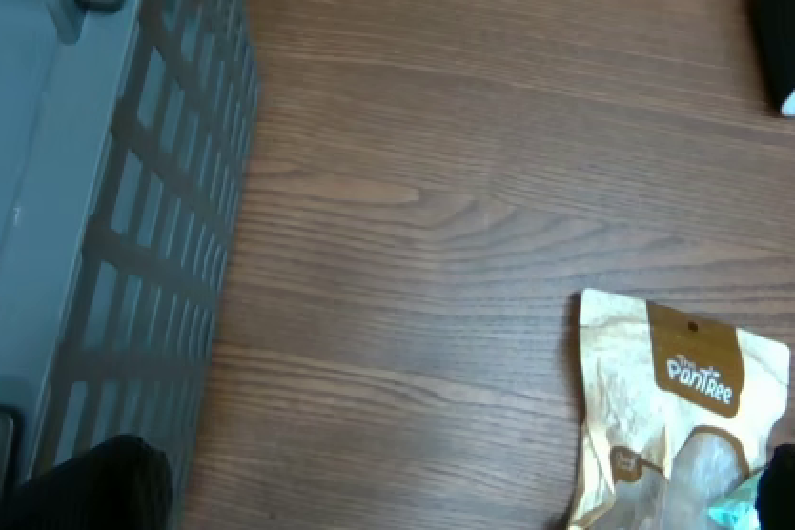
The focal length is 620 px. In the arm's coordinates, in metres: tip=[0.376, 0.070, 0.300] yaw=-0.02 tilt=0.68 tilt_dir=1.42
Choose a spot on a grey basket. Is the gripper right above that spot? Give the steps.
Grey basket: pixel (12, 121)
Where the gripper would land: (407, 412)
Gap right in the image ~ -0.261 m
Gap up in the image ~ 0.182 m
Image right, in the arm's axes = (cos(yaw), sin(yaw)) = (cos(-0.02), sin(-0.02)) = (1.000, -0.020)
Image up, in the arm's axes = (-sin(yaw), cos(yaw)) = (0.020, 1.000)
Move = gap right * image right + gap up * image up = -0.261 * (1.000, -0.020) + 0.182 * (0.020, 1.000) = (-0.257, 0.187) m
Goal = tip + move = (0.376, 0.070) + (-0.257, 0.187) = (0.119, 0.257) m
Length of the move = sqrt((-0.257)**2 + 0.187**2) = 0.318 m
Lined up (within 0.02 m)? 0.318 >= 0.02, so no
